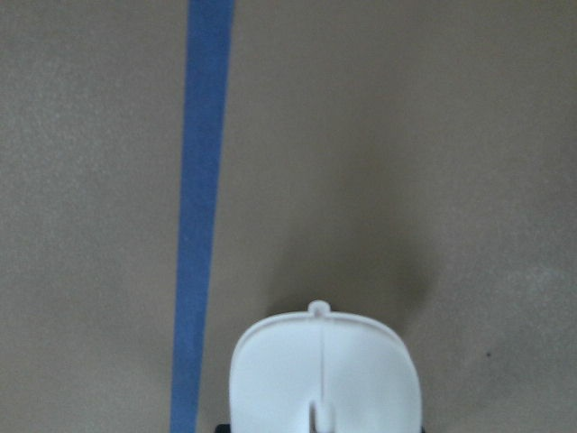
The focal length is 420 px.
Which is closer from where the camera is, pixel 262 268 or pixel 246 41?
pixel 246 41

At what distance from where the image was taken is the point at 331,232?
0.405ft

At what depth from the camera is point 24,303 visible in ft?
0.47

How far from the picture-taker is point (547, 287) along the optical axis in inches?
5.06

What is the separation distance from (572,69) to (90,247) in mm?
140

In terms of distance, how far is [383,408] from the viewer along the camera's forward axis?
0.13 metres

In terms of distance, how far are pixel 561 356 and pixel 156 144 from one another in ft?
0.48

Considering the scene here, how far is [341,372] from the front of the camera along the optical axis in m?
0.13

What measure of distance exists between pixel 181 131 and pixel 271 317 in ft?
0.21

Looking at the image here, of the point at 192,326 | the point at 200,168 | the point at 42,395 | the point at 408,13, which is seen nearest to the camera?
the point at 408,13

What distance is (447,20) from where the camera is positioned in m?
0.10

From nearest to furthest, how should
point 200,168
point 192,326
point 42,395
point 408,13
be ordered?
point 408,13
point 200,168
point 192,326
point 42,395

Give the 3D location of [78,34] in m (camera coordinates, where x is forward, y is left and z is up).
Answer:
(0.101, 0.051, 0.045)

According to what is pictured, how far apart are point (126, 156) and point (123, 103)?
15 millimetres

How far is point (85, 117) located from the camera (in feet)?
0.36

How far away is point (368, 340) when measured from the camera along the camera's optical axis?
0.13 metres

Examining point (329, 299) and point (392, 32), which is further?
point (329, 299)

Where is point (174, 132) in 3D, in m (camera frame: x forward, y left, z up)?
(0.111, 0.030, 0.023)

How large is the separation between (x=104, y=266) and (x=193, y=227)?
0.03 m

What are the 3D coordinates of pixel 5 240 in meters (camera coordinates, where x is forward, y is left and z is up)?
(0.132, 0.090, -0.007)

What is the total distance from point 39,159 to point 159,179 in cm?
3.5

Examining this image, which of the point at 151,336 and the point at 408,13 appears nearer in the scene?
the point at 408,13

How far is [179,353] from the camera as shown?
0.492 ft
